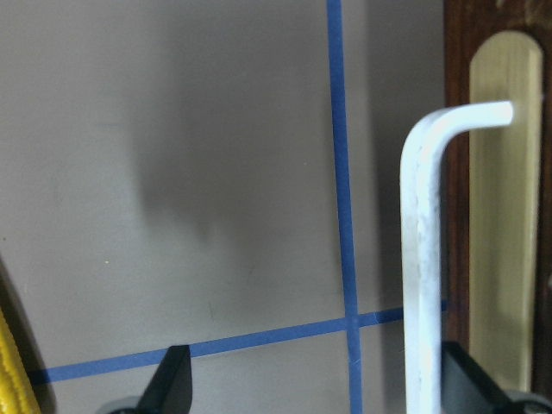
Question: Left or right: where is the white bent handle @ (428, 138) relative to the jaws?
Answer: right

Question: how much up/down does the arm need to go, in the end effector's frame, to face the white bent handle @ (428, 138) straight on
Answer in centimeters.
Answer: up 8.4

